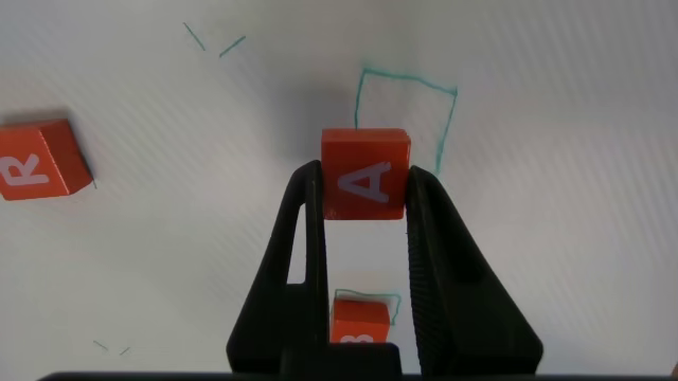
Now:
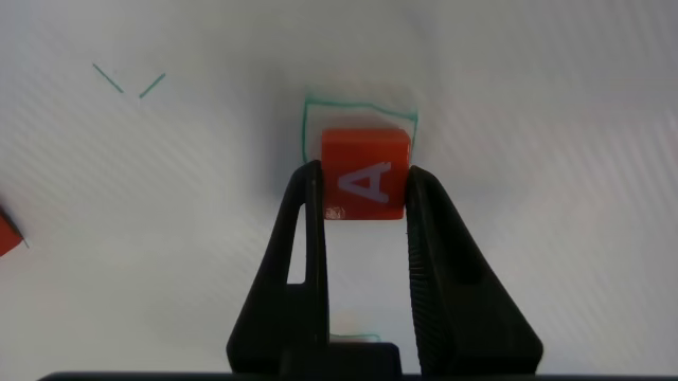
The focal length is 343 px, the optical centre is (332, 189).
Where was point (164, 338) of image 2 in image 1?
[203, 285]
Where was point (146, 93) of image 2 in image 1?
[225, 53]
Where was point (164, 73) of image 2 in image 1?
[244, 36]
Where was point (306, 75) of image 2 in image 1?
[366, 48]
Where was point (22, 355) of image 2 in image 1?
[71, 292]
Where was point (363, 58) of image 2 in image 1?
[417, 37]
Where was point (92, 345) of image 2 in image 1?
[136, 288]
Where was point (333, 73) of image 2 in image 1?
[389, 48]
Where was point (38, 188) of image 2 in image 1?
[114, 133]
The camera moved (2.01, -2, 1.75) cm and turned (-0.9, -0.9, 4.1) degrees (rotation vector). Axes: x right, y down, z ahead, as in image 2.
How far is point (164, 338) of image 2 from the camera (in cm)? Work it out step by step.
Match in image 1: (203, 285)
Lens distortion: small
With the camera's turn undone = (203, 285) rotated by (0.9, 0.9, -4.1) degrees = (217, 287)
Disparity in x = 217 - 164 = 53 px
Pixels from centre = 217 - 332 = -115 px
Depth = (focal length · move right - pixels from centre · move ahead) / disparity = (343 · 2.01 - (-115) · 1.75) / 53 = (689.43 - (-201.25)) / 53 = 890.68 / 53 = 16.8 cm
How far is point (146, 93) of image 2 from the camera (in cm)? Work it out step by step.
Match in image 1: (225, 53)
Lens distortion: small
With the camera's turn undone = (225, 53) rotated by (0.9, 0.9, -4.1) degrees = (221, 55)
Disparity in x = 221 - 146 = 75 px
Pixels from centre = 221 - 332 = -111 px
Depth = (focal length · move right - pixels from centre · move ahead) / disparity = (343 · 2.01 - (-111) · 1.75) / 75 = (689.43 - (-194.25)) / 75 = 883.68 / 75 = 11.8 cm
